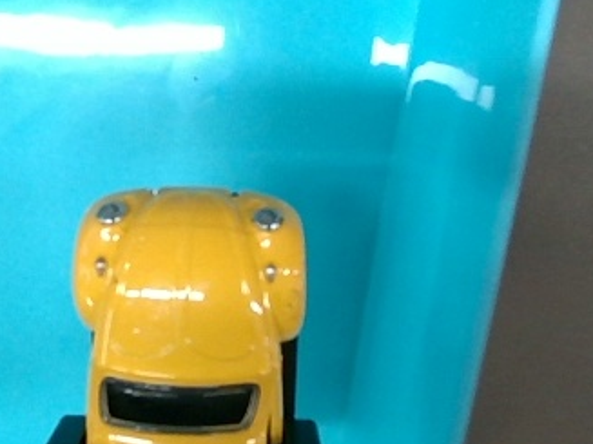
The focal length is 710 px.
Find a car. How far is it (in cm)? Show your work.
Position in the image: (191, 274)
Edges: (87, 415), (283, 415)
Apparent size = 283 - 87 = 196 px
True size ≈ 3.8 cm
Distance = focal length × true size / apparent size = 710 × 3.8 / 196 = 13.8 cm
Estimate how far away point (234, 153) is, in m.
0.286
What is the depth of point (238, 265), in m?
0.141
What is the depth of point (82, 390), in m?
0.306
